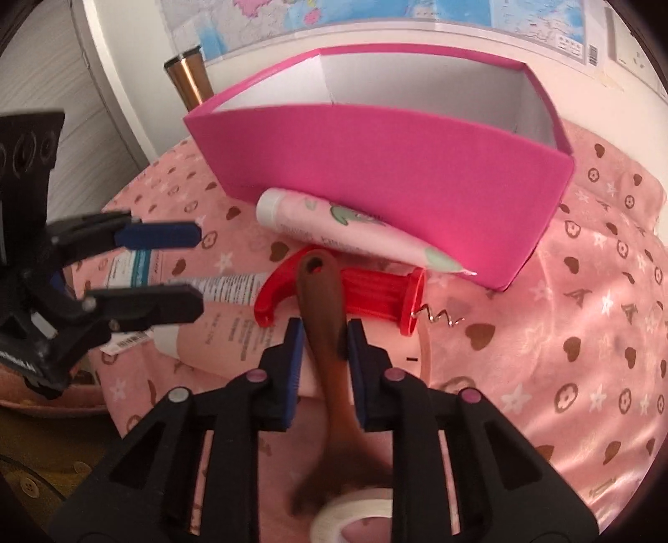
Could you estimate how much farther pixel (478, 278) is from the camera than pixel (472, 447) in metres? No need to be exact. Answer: It's 0.10 metres deeper.
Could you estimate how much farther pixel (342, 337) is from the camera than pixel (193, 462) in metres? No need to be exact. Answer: It's 0.06 metres deeper.
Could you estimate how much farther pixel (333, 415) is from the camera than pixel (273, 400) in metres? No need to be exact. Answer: It's 0.04 metres deeper.
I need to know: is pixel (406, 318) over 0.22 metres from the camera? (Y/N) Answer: N
